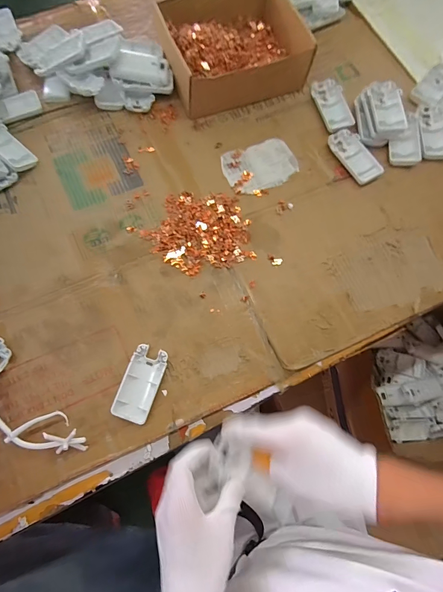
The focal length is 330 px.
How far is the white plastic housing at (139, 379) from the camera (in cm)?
43.1
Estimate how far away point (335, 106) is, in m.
0.549
